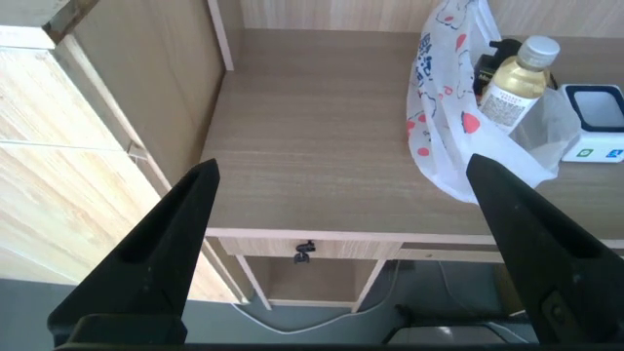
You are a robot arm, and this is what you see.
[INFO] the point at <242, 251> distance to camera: 55 cm
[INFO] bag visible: yes
